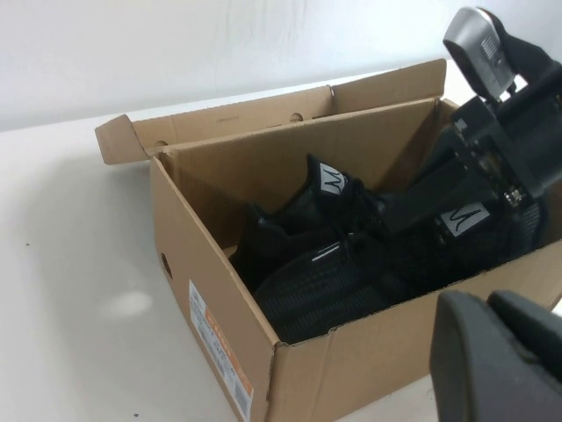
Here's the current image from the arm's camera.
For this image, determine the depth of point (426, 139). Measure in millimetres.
Approximately 573 mm.

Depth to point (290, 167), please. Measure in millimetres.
Point (290, 167) sits about 513 mm away.

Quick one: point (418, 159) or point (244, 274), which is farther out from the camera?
Point (418, 159) is more distant.

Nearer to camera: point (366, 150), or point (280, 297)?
Point (280, 297), by the look of it.

